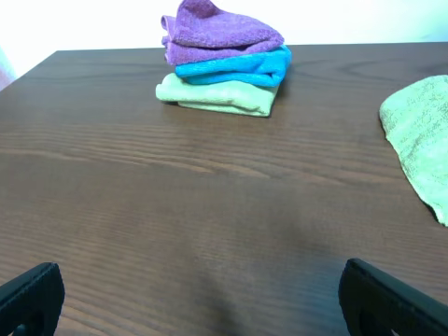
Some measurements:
[request] In this picture, the cloth located at (437, 113) is left of the gripper or right? Tell me briefly.
[reply] Right, that's it.
[request] From the camera, how far is the cloth located at (437, 113)? Tell me briefly.
[reply] Maybe 294mm.
